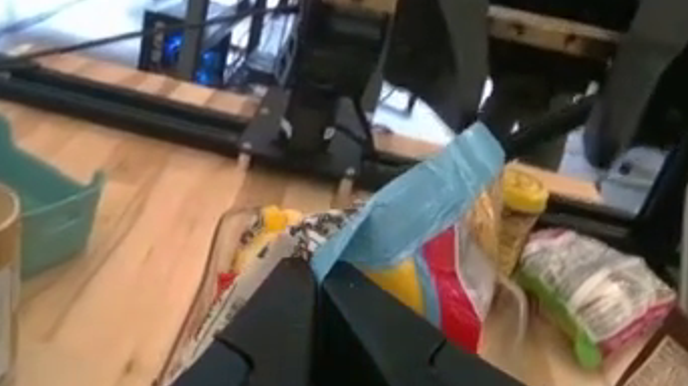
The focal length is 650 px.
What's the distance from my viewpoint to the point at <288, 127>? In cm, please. 67.5
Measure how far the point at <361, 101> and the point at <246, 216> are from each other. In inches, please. 13.6
